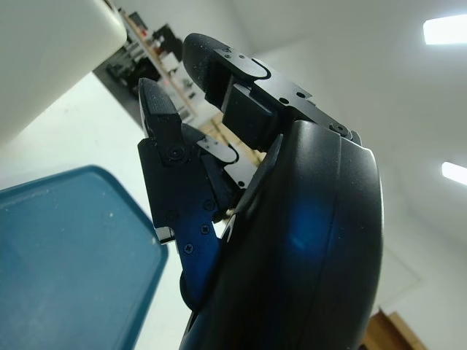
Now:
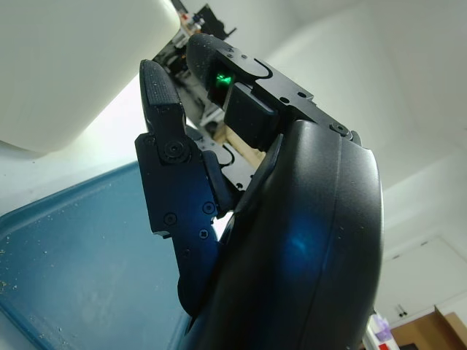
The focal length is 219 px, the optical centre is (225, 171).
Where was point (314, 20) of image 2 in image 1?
[267, 47]
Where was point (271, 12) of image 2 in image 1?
[228, 36]
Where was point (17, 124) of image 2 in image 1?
out of view
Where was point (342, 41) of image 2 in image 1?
[291, 68]
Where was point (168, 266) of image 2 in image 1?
[111, 274]
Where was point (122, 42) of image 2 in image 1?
[63, 49]
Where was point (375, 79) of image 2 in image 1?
[319, 102]
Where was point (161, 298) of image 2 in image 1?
[101, 306]
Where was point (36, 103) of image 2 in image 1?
out of view
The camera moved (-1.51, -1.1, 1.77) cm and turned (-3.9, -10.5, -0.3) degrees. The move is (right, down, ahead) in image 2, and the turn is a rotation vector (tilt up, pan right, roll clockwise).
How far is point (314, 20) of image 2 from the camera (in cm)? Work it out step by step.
Match in image 1: (267, 47)
Lens distortion: small
Corrected for the turn = (267, 47) rotated by (3.9, 10.5, 0.3) degrees = (314, 19)
Disparity in y = 19 - 20 = -1 px, too small to triangulate
Depth ≈ 334.7 cm
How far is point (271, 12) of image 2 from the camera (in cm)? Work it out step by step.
Match in image 1: (228, 36)
Lens distortion: small
Corrected for the turn = (228, 36) rotated by (3.9, 10.5, 0.3) degrees = (271, 12)
Disparity in x = 271 - 271 = 0 px, too small to triangulate
Depth ≈ 340.2 cm
